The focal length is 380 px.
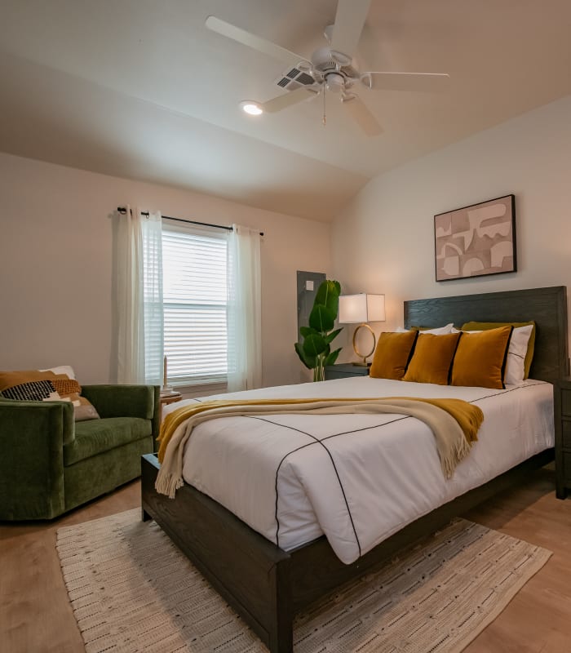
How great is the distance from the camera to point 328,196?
4.57 meters

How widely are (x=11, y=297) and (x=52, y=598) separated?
2290 mm

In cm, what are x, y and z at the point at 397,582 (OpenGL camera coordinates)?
(47, -106, -159)

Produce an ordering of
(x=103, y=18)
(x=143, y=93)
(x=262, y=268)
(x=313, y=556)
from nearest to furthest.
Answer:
(x=313, y=556), (x=103, y=18), (x=143, y=93), (x=262, y=268)

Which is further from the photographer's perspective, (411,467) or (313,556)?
(411,467)

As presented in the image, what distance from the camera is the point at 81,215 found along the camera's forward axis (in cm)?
334

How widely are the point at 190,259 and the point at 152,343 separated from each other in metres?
0.97

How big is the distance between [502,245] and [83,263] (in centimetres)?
358

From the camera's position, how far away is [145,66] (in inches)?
99.7

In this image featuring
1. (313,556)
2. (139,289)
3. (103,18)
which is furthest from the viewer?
(139,289)

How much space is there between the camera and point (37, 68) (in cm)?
250

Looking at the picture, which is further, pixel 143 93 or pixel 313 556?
pixel 143 93

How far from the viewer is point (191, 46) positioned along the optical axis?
2361mm

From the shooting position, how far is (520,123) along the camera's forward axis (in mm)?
3146

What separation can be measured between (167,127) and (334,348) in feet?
10.2

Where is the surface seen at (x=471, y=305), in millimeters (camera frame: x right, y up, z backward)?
(1647, 185, -3406)

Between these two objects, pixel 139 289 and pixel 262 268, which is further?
pixel 262 268

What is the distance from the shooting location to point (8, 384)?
2.54 metres

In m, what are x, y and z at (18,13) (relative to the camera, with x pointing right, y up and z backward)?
(-1.48, 1.74, -2.13)

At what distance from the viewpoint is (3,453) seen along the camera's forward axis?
2.12m

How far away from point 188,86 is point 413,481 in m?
2.89

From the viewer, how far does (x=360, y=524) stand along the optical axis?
1.30 metres

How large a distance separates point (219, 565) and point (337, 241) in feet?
13.7
